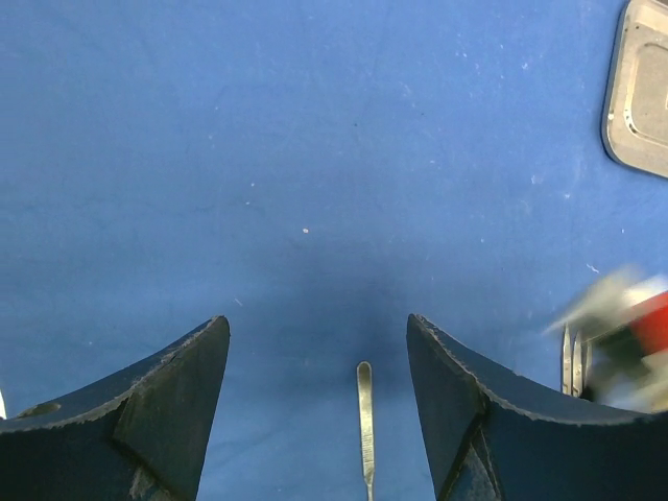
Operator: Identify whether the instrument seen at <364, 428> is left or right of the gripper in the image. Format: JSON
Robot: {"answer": "right"}
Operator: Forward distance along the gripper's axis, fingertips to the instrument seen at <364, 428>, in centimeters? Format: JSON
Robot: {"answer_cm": 2.8}
